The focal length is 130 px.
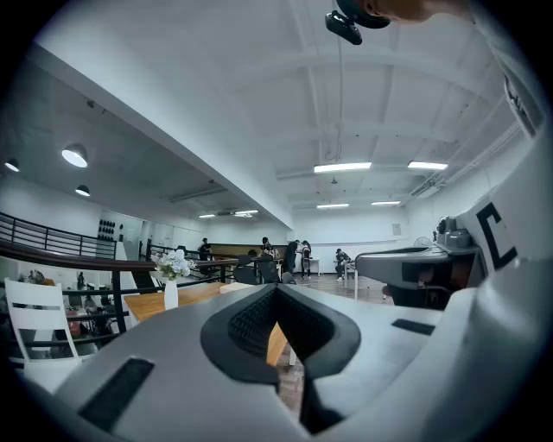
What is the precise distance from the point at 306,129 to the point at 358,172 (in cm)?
221.0

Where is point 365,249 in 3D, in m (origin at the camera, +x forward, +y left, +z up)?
(4.947, -3.944, -1.237)

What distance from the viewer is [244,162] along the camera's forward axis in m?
2.265

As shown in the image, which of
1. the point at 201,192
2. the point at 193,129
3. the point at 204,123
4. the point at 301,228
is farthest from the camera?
the point at 301,228

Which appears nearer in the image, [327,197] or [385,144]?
[385,144]

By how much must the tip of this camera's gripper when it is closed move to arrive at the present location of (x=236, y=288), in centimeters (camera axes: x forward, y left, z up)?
(93.0, 34.3, -54.1)

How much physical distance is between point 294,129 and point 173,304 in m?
3.222

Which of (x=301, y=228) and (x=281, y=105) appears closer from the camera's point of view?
(x=281, y=105)

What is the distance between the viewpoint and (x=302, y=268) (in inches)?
185.44

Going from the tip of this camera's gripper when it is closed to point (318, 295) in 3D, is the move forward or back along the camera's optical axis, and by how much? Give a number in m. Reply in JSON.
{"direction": "back", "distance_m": 0.027}

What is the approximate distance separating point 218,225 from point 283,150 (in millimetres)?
5073

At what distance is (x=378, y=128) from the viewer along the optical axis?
2018mm

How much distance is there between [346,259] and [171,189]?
760.8 centimetres

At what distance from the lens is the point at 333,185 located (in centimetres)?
433.8

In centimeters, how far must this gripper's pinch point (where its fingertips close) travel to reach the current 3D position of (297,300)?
3.1

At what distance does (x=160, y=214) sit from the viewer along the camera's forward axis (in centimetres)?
482.4

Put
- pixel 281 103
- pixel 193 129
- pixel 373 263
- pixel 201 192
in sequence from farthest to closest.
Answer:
pixel 201 192 → pixel 281 103 → pixel 193 129 → pixel 373 263

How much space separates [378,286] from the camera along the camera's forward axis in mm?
3143

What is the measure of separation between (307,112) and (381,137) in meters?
1.881

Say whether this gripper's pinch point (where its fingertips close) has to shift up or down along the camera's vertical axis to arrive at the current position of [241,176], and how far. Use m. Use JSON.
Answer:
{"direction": "up", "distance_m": 0.816}

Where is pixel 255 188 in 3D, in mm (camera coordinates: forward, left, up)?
(2655, 406, 667)

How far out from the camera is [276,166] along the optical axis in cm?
365.0

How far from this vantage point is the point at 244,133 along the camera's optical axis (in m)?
2.222

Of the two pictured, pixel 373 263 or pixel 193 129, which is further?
pixel 193 129

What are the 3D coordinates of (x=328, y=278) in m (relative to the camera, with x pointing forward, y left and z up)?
(4.728, -2.133, -2.298)

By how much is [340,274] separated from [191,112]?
599.4 centimetres

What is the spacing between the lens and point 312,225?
577.3cm
